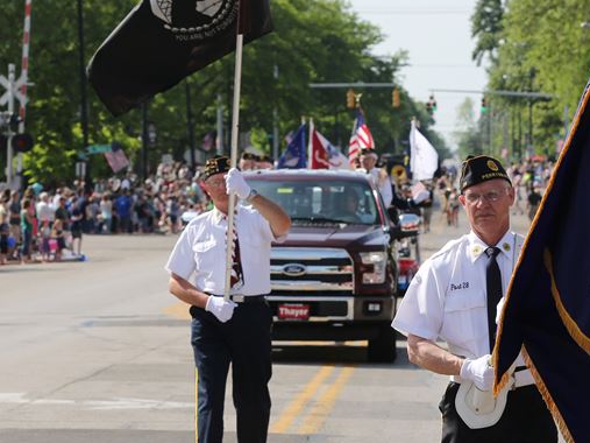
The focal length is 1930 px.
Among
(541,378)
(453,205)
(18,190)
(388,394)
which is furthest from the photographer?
(453,205)

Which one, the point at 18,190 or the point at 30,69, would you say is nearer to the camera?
the point at 18,190

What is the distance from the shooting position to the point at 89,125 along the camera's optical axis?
76.5 m

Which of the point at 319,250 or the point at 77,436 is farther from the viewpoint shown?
the point at 319,250

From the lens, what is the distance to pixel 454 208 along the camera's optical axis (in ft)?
234

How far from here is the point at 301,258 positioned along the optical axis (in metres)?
20.3

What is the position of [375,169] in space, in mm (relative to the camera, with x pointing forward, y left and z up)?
(33942, -1407, 907)

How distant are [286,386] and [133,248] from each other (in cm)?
3932

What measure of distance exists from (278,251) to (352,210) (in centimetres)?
148

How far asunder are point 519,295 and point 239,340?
443 centimetres

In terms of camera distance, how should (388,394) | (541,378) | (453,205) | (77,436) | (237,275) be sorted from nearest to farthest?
(541,378) → (237,275) → (77,436) → (388,394) → (453,205)

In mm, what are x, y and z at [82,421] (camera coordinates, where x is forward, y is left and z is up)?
(14963, 1651, -1547)

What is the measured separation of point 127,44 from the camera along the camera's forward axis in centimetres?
1150

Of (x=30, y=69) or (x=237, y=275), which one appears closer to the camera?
(x=237, y=275)

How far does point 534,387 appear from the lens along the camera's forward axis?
6942mm

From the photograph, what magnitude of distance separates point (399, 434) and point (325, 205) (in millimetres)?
7352

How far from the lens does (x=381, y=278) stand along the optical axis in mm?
20275

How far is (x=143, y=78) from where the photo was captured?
37.9 ft

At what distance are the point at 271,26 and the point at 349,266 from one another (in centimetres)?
829

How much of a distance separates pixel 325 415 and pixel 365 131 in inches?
1283

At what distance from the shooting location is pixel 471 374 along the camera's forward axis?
22.2 feet

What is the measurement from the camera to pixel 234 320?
1090cm

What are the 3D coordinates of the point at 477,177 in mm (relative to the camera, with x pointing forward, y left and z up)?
(6957, -656, 157)
